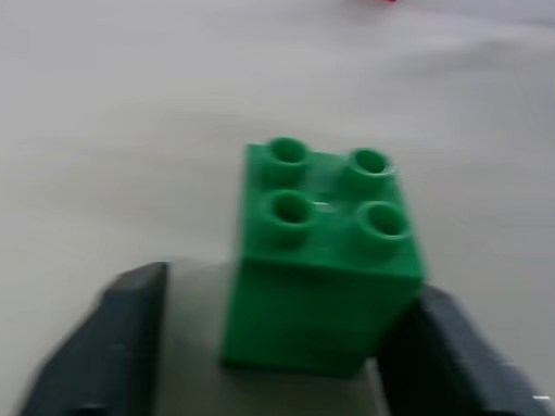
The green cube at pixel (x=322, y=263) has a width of 1.2 inches.
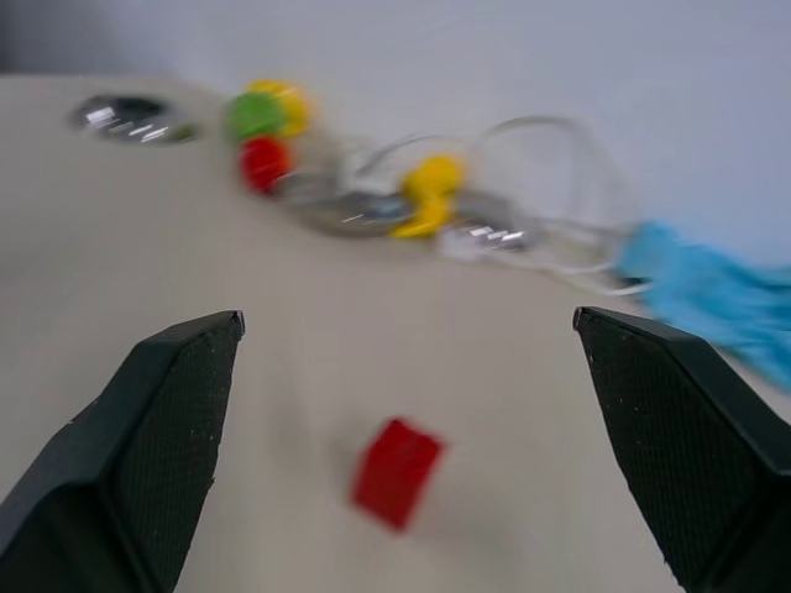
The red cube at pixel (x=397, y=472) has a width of 1.2 inches.
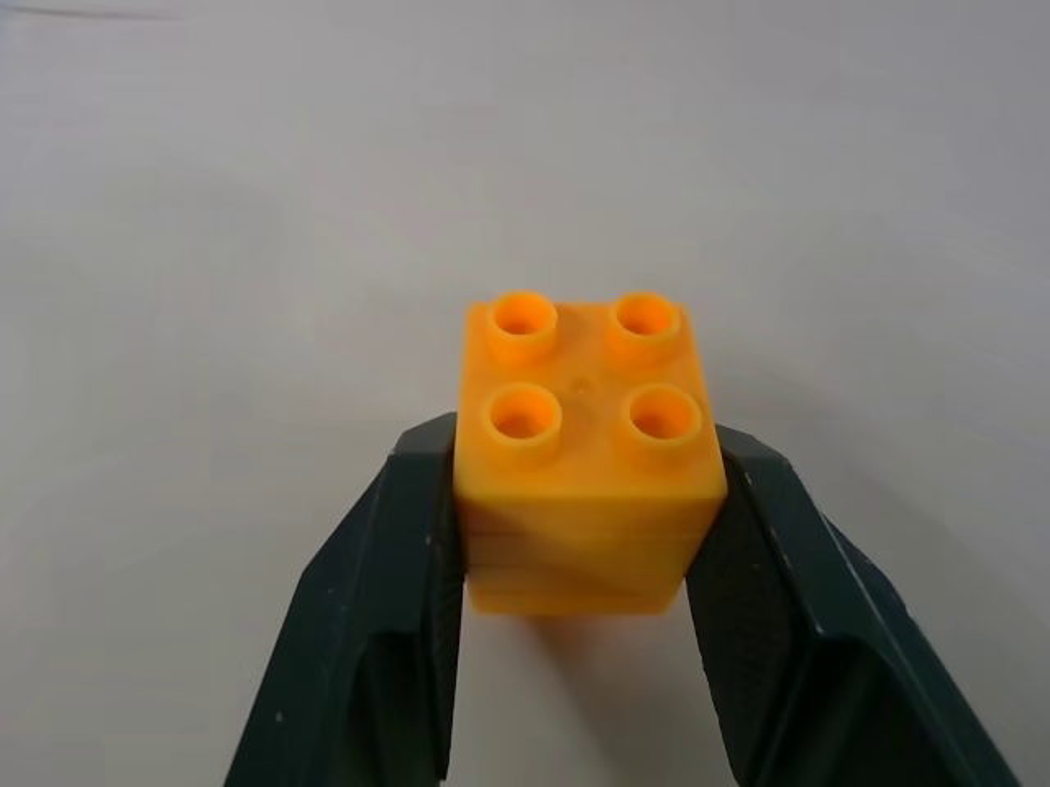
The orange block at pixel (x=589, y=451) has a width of 1.2 inches.
